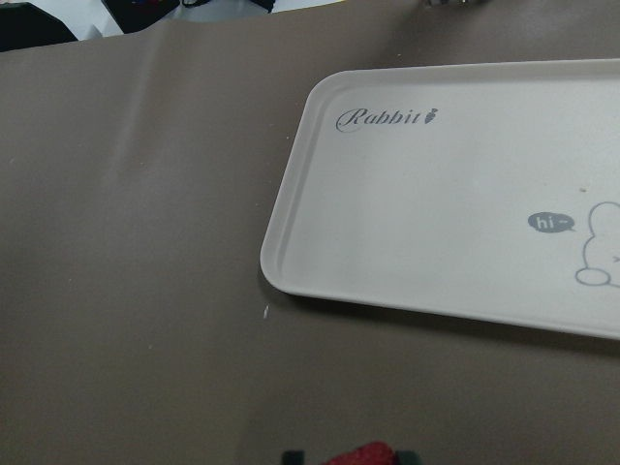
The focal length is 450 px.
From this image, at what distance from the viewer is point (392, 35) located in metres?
0.439

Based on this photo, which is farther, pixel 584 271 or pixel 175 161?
pixel 175 161

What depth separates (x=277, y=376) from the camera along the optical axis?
31.2 cm

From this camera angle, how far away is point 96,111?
20.54 inches

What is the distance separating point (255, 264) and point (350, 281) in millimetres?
81

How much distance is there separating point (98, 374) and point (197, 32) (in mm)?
398

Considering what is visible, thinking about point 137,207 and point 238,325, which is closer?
point 238,325

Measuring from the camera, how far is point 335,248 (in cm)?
34.5

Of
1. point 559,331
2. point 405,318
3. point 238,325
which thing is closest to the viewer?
point 559,331

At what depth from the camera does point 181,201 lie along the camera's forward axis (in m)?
0.416

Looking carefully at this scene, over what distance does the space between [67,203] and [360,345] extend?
341mm

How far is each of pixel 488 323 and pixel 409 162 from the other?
141 mm

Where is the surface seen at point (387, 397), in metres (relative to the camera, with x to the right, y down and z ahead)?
(0.048, 0.106, 0.285)

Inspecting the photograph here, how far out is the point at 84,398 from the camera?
0.347 m

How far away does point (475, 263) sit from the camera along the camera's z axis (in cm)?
30.9

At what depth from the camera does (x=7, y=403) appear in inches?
14.41

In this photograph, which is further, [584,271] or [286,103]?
[286,103]

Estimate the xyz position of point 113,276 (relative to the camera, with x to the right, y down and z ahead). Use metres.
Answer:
(-0.175, 0.040, 0.397)

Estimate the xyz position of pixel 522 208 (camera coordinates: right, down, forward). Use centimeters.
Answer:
(15.0, -1.6, 31.8)

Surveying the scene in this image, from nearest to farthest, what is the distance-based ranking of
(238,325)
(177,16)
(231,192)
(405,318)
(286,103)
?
(405,318), (238,325), (231,192), (286,103), (177,16)

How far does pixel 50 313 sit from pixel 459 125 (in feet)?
1.274

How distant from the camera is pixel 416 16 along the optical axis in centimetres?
44.2

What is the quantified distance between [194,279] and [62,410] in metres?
0.141
